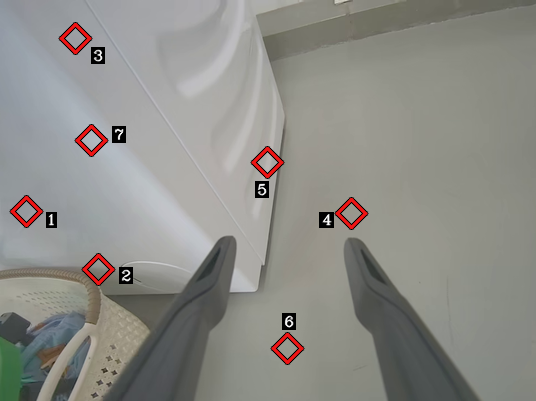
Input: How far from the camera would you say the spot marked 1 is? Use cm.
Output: 22.0cm.
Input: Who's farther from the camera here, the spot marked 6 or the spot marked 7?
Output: The spot marked 6.
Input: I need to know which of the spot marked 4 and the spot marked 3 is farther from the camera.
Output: The spot marked 4.
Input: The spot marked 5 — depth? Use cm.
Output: 39.6cm.
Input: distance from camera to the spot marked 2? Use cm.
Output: 31.1cm.
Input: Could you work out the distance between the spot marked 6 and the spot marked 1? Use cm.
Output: 27.1cm.
